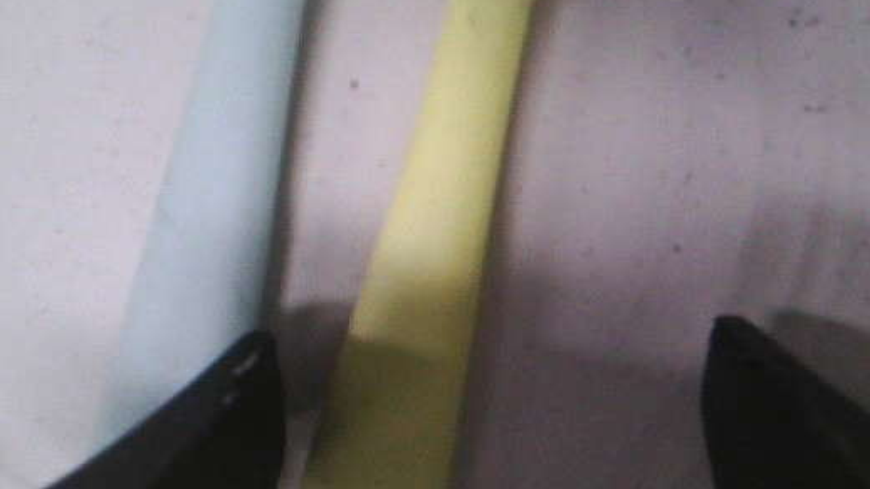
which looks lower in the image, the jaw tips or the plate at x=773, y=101 the jaw tips
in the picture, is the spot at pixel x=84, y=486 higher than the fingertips no
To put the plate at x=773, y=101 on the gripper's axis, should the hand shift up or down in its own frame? up
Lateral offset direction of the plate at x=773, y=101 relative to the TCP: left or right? right
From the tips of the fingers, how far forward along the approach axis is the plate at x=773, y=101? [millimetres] 24 mm
